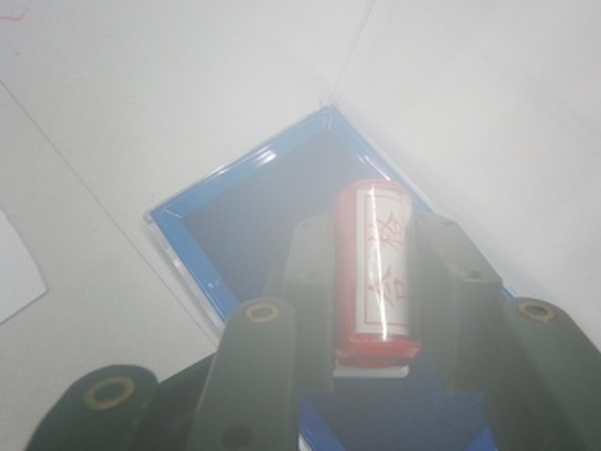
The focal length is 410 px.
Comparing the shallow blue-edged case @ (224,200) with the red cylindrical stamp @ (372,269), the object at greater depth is the shallow blue-edged case.
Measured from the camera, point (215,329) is 5.9in away.
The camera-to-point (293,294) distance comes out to 3.0in.
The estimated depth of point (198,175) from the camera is 6.8in.
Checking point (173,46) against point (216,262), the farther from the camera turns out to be point (173,46).
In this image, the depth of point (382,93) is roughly 7.5in.
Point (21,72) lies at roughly 7.8in from the camera.
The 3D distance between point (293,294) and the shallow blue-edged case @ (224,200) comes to 3.3in.
